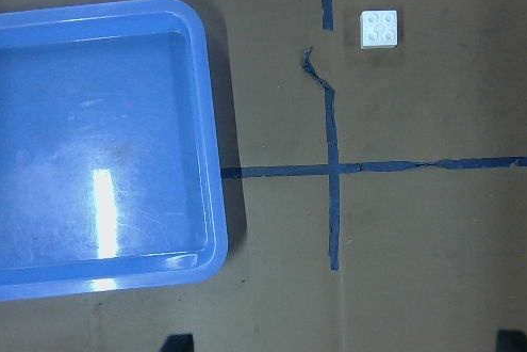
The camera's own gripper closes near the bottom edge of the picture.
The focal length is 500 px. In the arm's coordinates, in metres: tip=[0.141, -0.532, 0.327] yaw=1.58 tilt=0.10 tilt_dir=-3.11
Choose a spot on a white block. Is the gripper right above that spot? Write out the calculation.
White block: at (378, 22)
Where the gripper would land: (320, 217)
Offset right in the image: about 0.058 m
Offset up in the image: about 0.182 m
Image right, in the arm's axes = (cos(yaw), sin(yaw)) = (cos(1.58), sin(1.58)) = (-0.009, 1.000)
Image up, in the arm's axes = (-sin(yaw), cos(yaw)) = (-1.000, -0.009)
Move = offset right * image right + offset up * image up = 0.058 * (-0.009, 1.000) + 0.182 * (-1.000, -0.009) = (-0.183, 0.056) m
Target = tip + move = (0.141, -0.532) + (-0.183, 0.056) = (-0.042, -0.476) m
Distance to move = sqrt((-0.183)^2 + 0.056^2) = 0.191 m
Lined up (within 0.02 m)? 0.191 >= 0.02, so no
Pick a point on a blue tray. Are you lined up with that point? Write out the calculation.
Blue tray: at (92, 170)
Where the gripper would land: (320, 217)
Offset right in the image: about -0.224 m
Offset up in the image: about 0.053 m
Image right, in the arm's axes = (cos(yaw), sin(yaw)) = (cos(1.58), sin(1.58)) = (-0.009, 1.000)
Image up, in the arm's axes = (-sin(yaw), cos(yaw)) = (-1.000, -0.009)
Move = offset right * image right + offset up * image up = -0.224 * (-0.009, 1.000) + 0.053 * (-1.000, -0.009) = (-0.051, -0.224) m
Target = tip + move = (0.141, -0.532) + (-0.051, -0.224) = (0.090, -0.756) m
Distance to move = sqrt((-0.051)^2 + (-0.224)^2) = 0.230 m
Lined up (within 0.02 m)? 0.230 >= 0.02, so no
